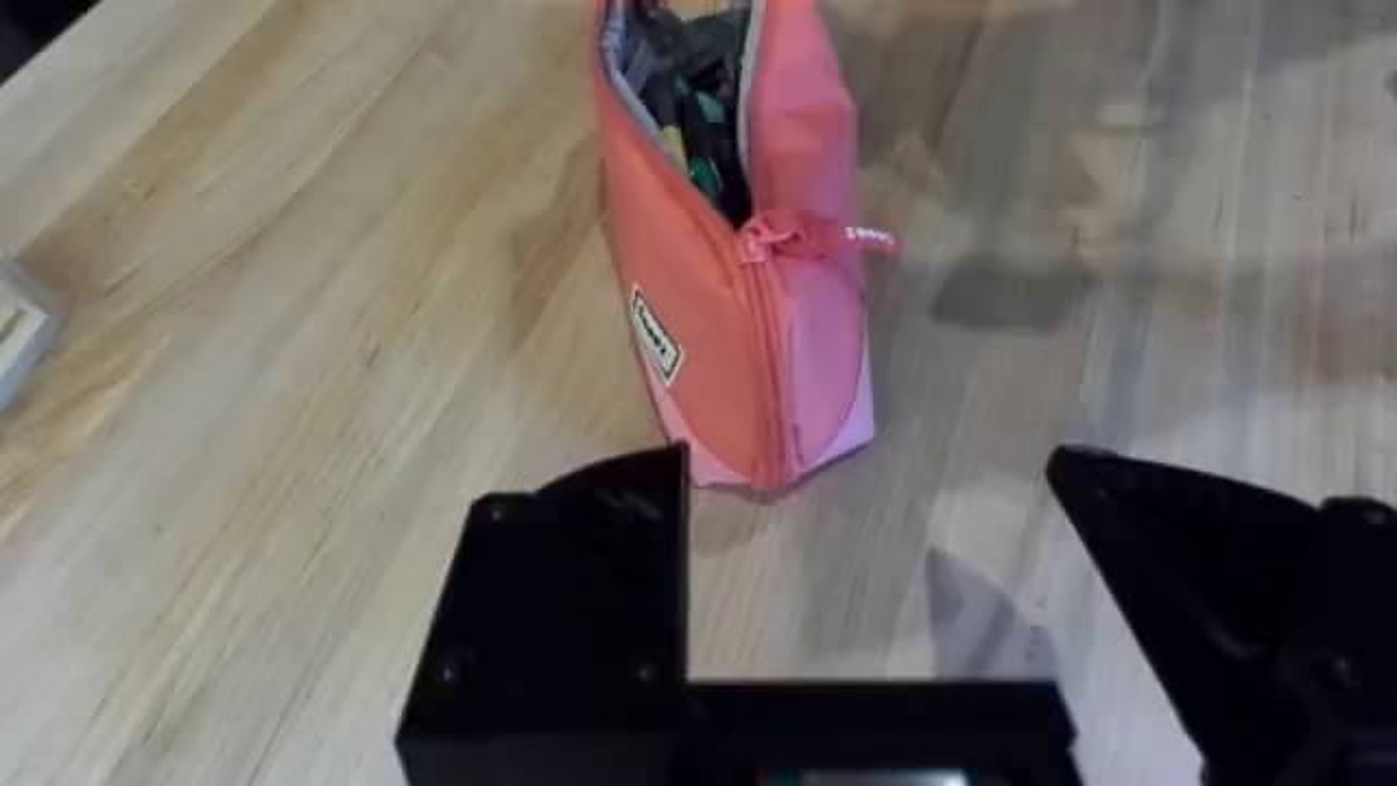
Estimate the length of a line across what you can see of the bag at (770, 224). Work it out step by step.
Physical size ≈ 9.4 cm
Edges: (619, 263), (853, 203)
Size in pixels = sqrt((853 - 619)^2 + (263 - 203)^2) = 242 px
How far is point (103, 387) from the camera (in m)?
0.327
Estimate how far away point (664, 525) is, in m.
0.142
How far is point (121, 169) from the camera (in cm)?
38.1
